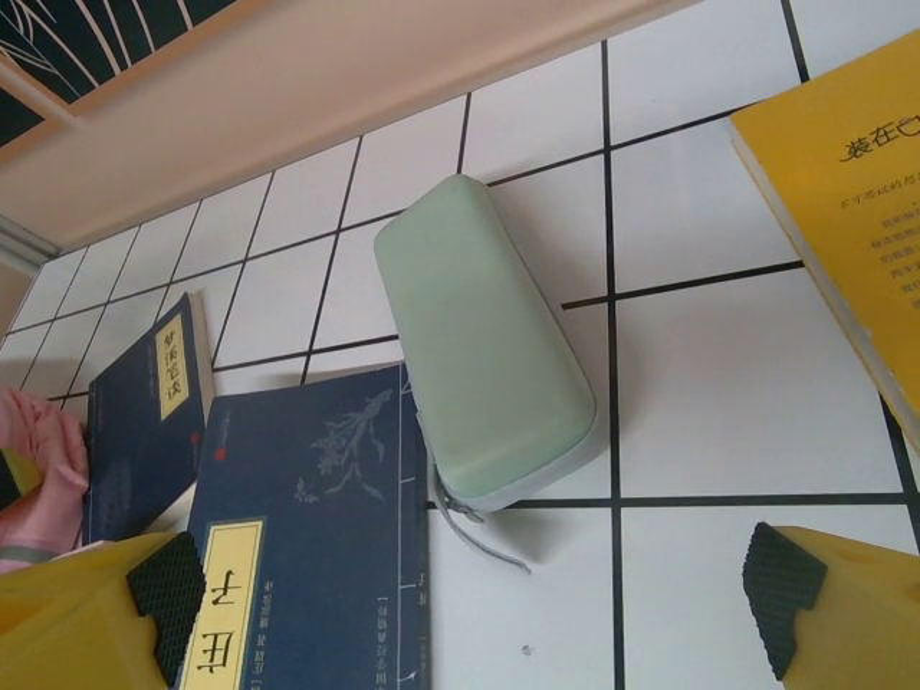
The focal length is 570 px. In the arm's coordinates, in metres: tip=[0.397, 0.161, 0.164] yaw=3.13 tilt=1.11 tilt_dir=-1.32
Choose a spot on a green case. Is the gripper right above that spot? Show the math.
Green case: pixel (482, 345)
Where the gripper would land: (671, 643)
Error right in the picture ≈ -0.046 m
Error up in the picture ≈ 0.116 m
Picture right, in the arm's axes = (cos(yaw), sin(yaw)) = (cos(3.13), sin(3.13)) = (-1.000, 0.012)
Picture up, in the arm's axes = (-sin(yaw), cos(yaw)) = (-0.012, -1.000)
Move = error right × picture right + error up × picture up = -0.046 × (-1.000, 0.012) + 0.116 × (-0.012, -1.000) = (0.045, -0.117) m
Target = tip + move = (0.397, 0.161) + (0.045, -0.117) = (0.442, 0.044) m
Length of the move = √(0.045² + (-0.117)²) = 0.125 m
Lined up (within 0.02 m)? 0.125 ≥ 0.02, so no
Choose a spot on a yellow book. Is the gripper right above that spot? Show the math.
Yellow book: pixel (848, 216)
Where the gripper would land: (671, 643)
Error right in the picture ≈ 0.105 m
Error up in the picture ≈ 0.145 m
Picture right, in the arm's axes = (cos(yaw), sin(yaw)) = (cos(3.13), sin(3.13)) = (-1.000, 0.012)
Picture up, in the arm's axes = (-sin(yaw), cos(yaw)) = (-0.012, -1.000)
Move = error right × picture right + error up × picture up = 0.105 × (-1.000, 0.012) + 0.145 × (-0.012, -1.000) = (-0.107, -0.144) m
Target = tip + move = (0.397, 0.161) + (-0.107, -0.144) = (0.290, 0.017) m
Length of the move = √((-0.107)² + (-0.144)²) = 0.179 m
Lined up (within 0.02 m)? 0.179 ≥ 0.02, so no
